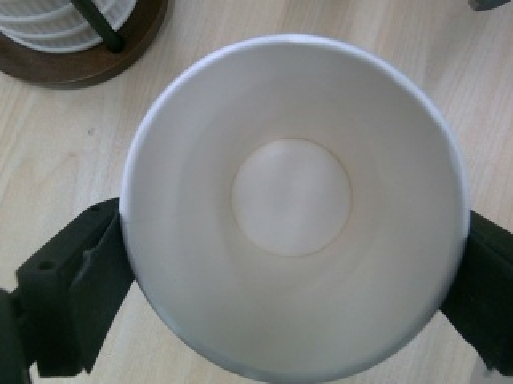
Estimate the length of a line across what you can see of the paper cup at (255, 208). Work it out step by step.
Real size ≈ 7.7 cm
Opposite edges: (121, 208), (467, 208)
Size in the image = 467 - 121 = 346 px
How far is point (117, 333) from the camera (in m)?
0.179
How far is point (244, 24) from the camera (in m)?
0.181
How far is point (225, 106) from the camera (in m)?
0.092
